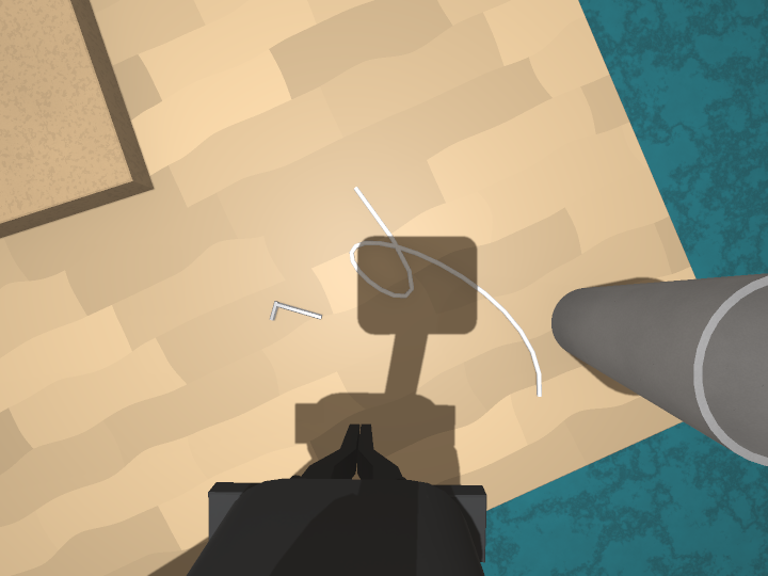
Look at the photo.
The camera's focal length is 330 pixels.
Prompt: Find the depth of the hex key at pixel (x=292, y=308). Measure in mm. Roughly is fine.
Response: 221 mm

Prompt: Does the TCP fall short of the surface at (x=577, y=403) after 30 mm along its heading?
Response: yep

Prompt: Left or right: where is the hex key at pixel (x=292, y=308) relative to the jaws?
Response: left

Prompt: Is it the cup at pixel (x=671, y=348) or the surface at (x=104, y=494) that's closer to the gripper fingers?
Response: the cup at pixel (x=671, y=348)

Prompt: The surface at (x=294, y=324) sits on which side of the fingers, left or right?
Response: left

